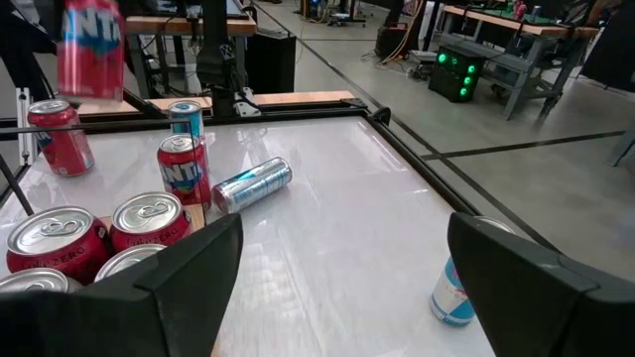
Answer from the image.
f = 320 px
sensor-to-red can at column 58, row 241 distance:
241 millimeters
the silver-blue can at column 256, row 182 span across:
48 millimeters
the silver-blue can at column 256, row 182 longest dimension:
141 millimeters
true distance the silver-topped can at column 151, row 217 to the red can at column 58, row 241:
65 millimeters
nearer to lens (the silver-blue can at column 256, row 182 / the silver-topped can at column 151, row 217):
the silver-topped can
